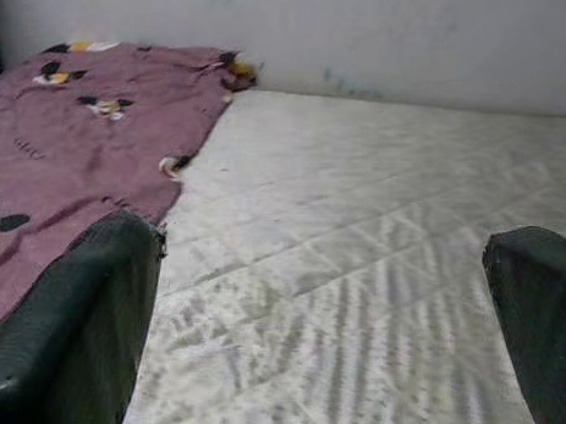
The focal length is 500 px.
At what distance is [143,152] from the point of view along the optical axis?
3.047 ft

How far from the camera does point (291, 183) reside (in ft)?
2.96

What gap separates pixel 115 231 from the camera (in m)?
0.08

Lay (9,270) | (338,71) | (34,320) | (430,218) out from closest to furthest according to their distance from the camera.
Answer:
(34,320)
(9,270)
(430,218)
(338,71)

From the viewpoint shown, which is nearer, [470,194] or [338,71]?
[470,194]

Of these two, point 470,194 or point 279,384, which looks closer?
point 279,384

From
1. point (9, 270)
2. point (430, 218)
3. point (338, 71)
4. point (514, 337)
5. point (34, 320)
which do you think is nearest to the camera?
point (34, 320)

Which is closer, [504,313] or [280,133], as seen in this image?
[504,313]

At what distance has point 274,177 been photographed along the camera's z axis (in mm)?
918

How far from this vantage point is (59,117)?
3.414 ft

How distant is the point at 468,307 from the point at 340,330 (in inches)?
7.02

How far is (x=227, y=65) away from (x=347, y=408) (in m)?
0.99

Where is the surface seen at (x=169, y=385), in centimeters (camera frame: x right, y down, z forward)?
(-11.8, 18.1, 51.8)

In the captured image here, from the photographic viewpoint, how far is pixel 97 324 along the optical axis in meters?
0.07

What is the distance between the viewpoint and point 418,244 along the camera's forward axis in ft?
2.48

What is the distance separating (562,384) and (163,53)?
1.35 m

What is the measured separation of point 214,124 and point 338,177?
1.126 feet

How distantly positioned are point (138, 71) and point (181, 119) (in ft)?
0.87

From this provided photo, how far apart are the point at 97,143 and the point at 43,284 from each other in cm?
95.2

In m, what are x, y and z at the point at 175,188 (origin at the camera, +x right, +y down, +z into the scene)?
(-0.182, -0.038, 0.850)

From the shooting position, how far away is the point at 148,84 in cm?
120.6

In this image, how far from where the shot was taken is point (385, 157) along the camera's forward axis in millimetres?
1017

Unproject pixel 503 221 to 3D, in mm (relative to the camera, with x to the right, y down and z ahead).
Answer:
(366, 17, 826)
